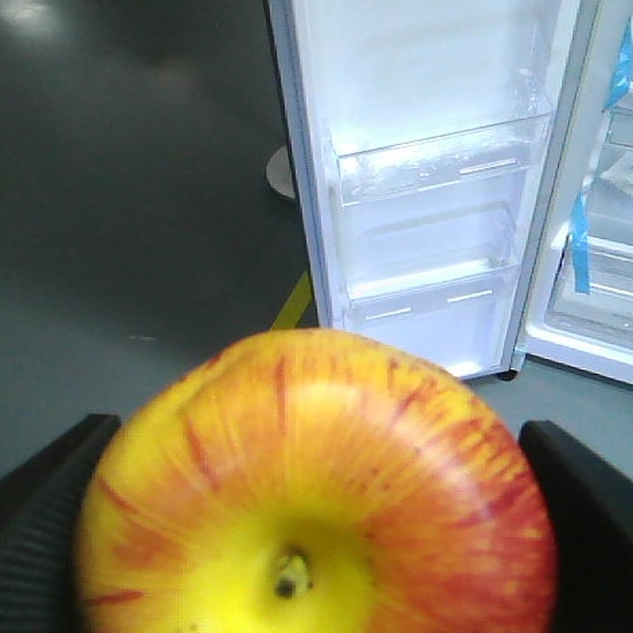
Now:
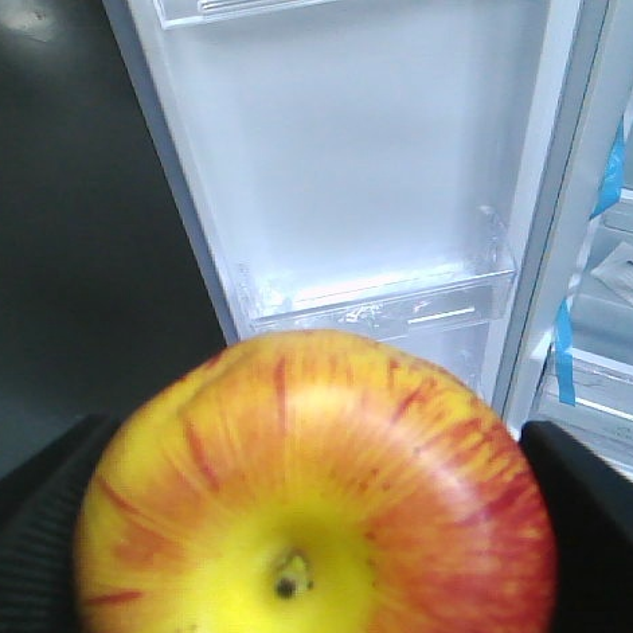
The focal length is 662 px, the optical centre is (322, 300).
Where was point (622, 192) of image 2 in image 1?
[631, 84]
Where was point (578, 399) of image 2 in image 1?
[592, 285]
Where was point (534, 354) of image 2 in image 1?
[553, 244]
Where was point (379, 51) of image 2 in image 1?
out of view
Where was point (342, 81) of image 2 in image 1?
out of view
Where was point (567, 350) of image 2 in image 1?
[583, 238]
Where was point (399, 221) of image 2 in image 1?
[453, 82]
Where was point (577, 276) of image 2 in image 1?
[589, 177]
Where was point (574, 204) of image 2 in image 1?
[593, 84]
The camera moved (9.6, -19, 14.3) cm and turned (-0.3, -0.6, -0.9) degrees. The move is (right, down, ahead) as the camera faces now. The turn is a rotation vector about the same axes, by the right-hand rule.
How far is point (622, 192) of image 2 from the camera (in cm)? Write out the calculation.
Same point in image 1: (631, 84)
Lens distortion: small
Without the rotation = (631, 84) rotated by (0.3, 0.6, 0.9) degrees = (643, 84)
Disparity in y = 84 − 192 = -108 px
Pixels from centre = 84 − 300 = -216 px
Depth = (focal length × move down − pixels from centre × move ahead) ÷ disparity = (662 × (-19) − (-216) × 14.3) ÷ (-108) = (-12578 − (-3088.8)) ÷ (-108) = -9489.2 ÷ (-108) = 87.9 cm
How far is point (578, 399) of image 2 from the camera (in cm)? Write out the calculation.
Same point in image 1: (592, 285)
Lens distortion: small
Without the rotation = (592, 285) rotated by (0.3, 0.6, 0.9) degrees = (600, 286)
Disparity in y = 286 − 399 = -113 px
Pixels from centre = 286 − 300 = -14 px
Depth = (focal length × move down − pixels from centre × move ahead) ÷ disparity = (662 × (-19) − (-14) × 14.3) ÷ (-113) = (-12578 − (-200.2)) ÷ (-113) = -12377.8 ÷ (-113) = 109.5 cm
